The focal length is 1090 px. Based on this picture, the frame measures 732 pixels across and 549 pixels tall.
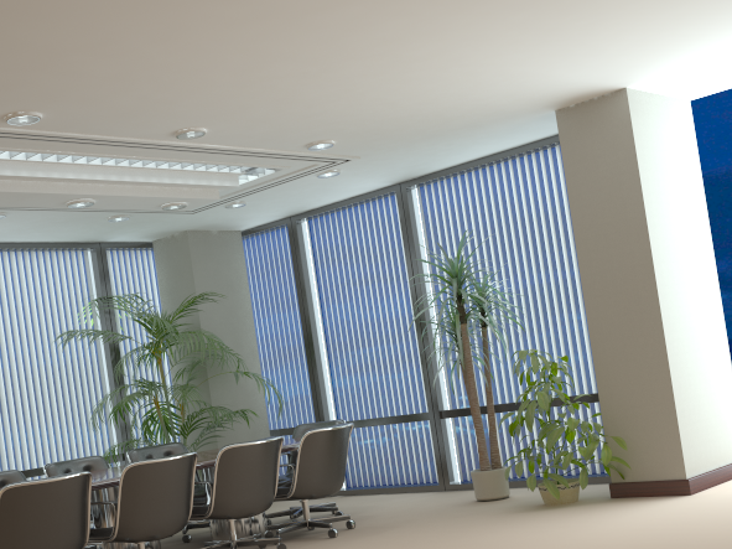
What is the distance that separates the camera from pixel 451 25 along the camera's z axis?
246 inches

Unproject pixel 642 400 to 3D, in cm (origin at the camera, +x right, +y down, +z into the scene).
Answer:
(207, 96, 834)

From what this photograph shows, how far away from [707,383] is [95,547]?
5.12 m

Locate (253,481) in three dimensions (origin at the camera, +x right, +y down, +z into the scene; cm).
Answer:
(-81, 149, 774)

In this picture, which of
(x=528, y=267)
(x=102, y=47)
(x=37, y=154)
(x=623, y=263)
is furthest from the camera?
(x=528, y=267)

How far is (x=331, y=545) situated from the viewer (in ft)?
26.0

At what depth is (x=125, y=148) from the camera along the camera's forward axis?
7672mm

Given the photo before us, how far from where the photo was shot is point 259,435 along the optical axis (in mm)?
11898

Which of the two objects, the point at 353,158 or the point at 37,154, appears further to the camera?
the point at 353,158

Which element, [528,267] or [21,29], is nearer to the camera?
[21,29]

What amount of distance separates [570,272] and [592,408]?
1.22 metres

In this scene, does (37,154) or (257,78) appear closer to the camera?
(257,78)

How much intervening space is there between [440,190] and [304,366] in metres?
2.61

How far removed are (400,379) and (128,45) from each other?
20.0ft

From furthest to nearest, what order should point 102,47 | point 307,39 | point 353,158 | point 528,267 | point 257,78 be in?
point 528,267, point 353,158, point 257,78, point 307,39, point 102,47

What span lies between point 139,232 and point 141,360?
1.33 meters

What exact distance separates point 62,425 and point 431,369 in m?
3.78

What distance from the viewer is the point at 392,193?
36.2 feet

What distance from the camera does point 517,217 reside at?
33.4ft

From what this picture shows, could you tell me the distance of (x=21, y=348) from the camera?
10.7 meters

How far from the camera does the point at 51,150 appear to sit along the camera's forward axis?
24.5ft

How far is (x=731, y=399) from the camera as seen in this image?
8.93 m

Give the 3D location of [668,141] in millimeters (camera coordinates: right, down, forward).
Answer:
(2332, -1014, 8804)
